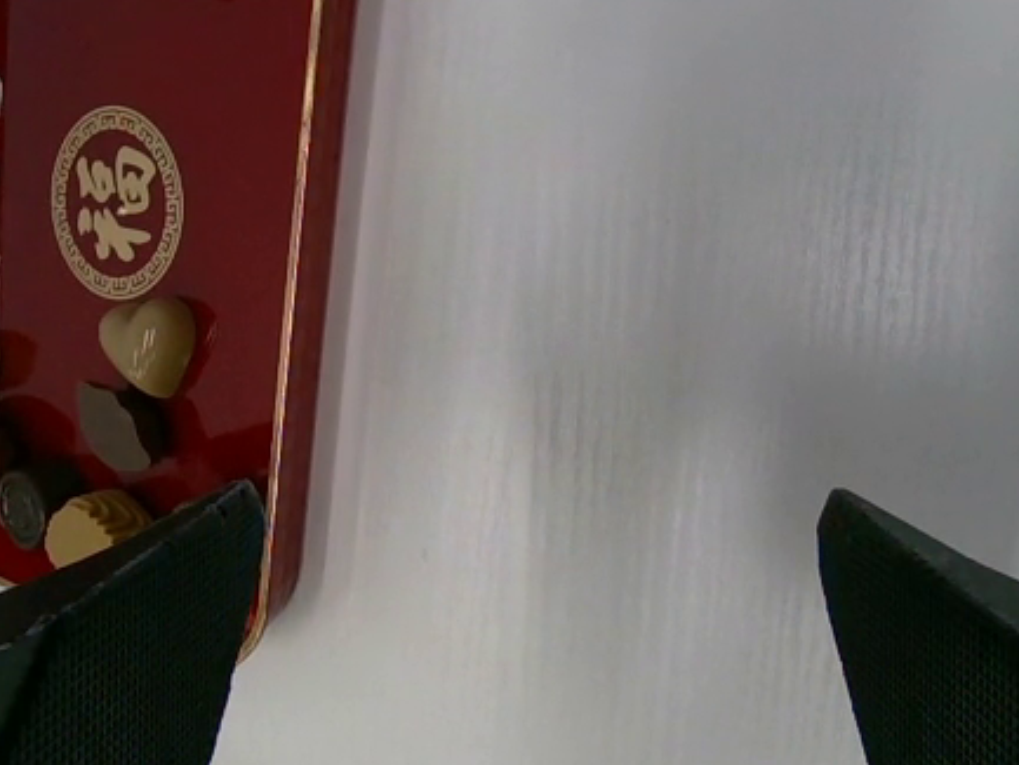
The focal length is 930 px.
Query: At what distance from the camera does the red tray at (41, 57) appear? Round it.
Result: It's roughly 27 centimetres from the lens.
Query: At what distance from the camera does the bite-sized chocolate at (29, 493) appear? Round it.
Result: It's roughly 27 centimetres from the lens.
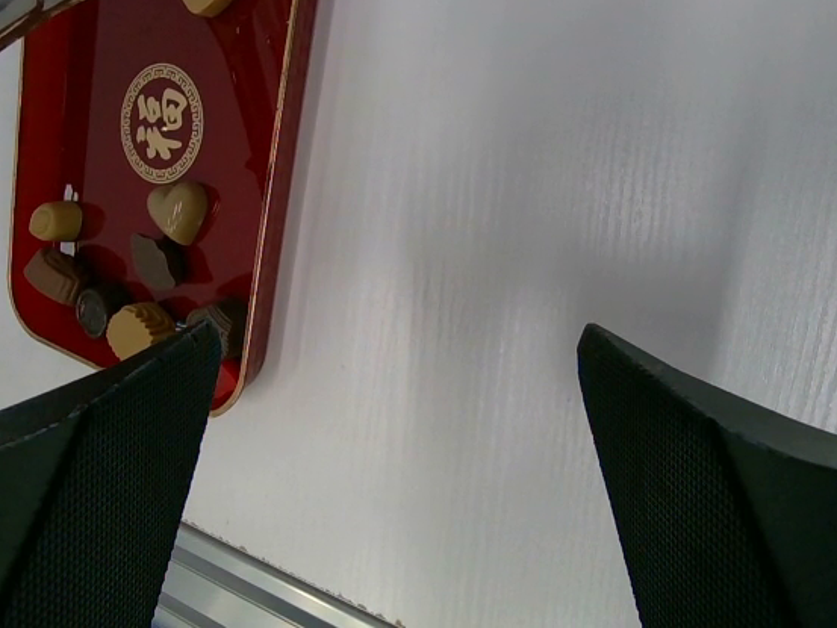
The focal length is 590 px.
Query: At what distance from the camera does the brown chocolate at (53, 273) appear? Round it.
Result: It's roughly 29 centimetres from the lens.
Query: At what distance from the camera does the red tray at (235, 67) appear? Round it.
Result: It's roughly 25 centimetres from the lens.
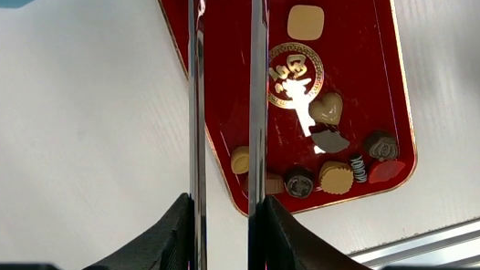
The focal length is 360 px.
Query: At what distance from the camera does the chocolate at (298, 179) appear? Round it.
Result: It's roughly 33 centimetres from the lens.
